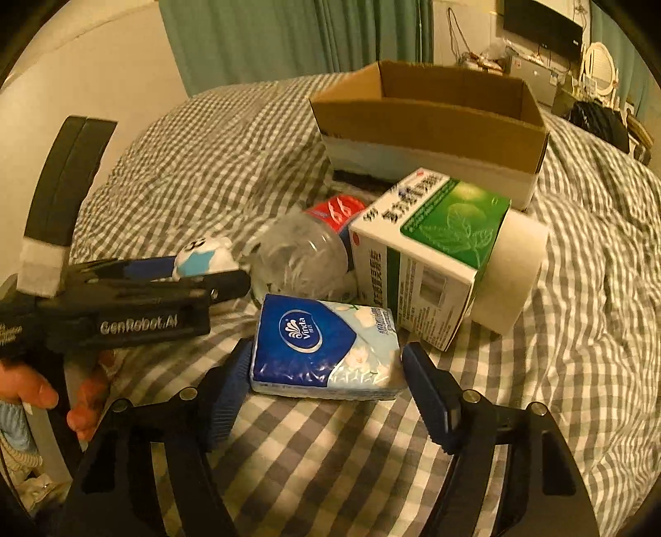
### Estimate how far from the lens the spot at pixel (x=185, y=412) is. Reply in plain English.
The depth is 61 mm.

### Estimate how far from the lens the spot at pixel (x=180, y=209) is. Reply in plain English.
The depth is 314 mm.

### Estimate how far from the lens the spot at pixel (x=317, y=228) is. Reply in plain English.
The depth is 170 mm.

